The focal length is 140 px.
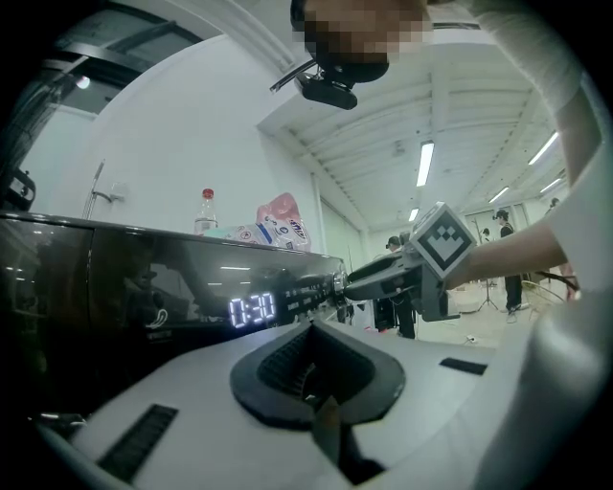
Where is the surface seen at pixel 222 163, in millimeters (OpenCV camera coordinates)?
(-619, -609, 872)

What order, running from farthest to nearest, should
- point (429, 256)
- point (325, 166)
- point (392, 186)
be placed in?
point (392, 186), point (325, 166), point (429, 256)

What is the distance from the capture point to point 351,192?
3.385m

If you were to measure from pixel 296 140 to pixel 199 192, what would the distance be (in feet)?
5.236

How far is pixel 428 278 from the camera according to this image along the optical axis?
0.140m

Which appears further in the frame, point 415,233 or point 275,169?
point 275,169

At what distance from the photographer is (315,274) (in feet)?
0.570

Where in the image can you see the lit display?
[253, 308]

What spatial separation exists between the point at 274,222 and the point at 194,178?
2.588 feet

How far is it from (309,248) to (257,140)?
1442 mm

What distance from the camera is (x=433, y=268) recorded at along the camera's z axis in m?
0.133

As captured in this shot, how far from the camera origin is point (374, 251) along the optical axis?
5239mm

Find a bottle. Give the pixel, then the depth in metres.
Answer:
(204, 213), 0.321 metres

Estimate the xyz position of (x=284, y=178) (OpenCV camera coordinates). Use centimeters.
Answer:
(-25.8, -77.2, 152.5)

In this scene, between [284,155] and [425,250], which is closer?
[425,250]

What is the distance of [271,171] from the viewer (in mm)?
1337

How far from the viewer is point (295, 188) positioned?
5.510 feet

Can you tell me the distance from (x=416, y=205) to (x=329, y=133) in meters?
4.046

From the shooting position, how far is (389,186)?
308.4cm
